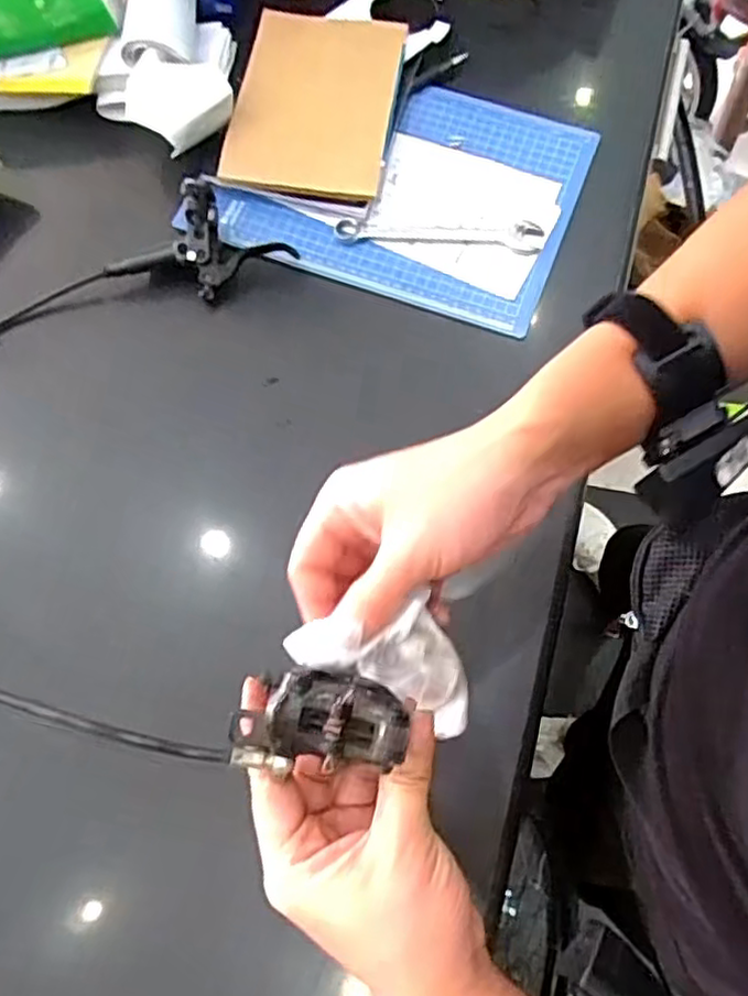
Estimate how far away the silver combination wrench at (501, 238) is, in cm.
61.3
